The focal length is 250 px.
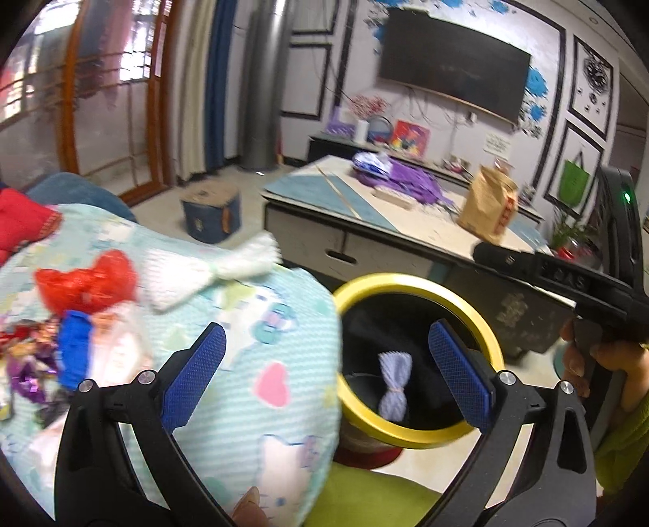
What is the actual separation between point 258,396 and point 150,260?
0.539 feet

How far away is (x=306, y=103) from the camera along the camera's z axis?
81.24 inches

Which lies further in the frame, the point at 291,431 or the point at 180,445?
the point at 291,431

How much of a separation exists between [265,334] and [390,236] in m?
0.589

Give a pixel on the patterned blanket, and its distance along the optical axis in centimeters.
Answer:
[252,357], 18.0 centimeters

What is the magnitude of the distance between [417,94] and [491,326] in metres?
1.884

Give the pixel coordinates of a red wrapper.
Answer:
(89, 280)

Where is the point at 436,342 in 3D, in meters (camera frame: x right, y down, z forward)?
(0.051, 0.039, 0.102)

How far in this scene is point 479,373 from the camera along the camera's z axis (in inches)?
2.76

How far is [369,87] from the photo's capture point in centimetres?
179.3

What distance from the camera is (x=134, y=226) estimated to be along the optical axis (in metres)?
0.309

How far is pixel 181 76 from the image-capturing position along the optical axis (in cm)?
129.9

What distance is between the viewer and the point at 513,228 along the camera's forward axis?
3.209ft

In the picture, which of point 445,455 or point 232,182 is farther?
point 232,182

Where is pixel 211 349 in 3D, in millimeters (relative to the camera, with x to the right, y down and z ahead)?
(-48, 39, 94)

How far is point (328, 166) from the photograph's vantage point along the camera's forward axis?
1.163 meters

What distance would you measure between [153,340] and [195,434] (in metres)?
0.102

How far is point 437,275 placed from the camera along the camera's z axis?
0.736m

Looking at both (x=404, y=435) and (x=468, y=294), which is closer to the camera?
(x=404, y=435)

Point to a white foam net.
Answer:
[211,272]

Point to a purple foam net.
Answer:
[392, 383]
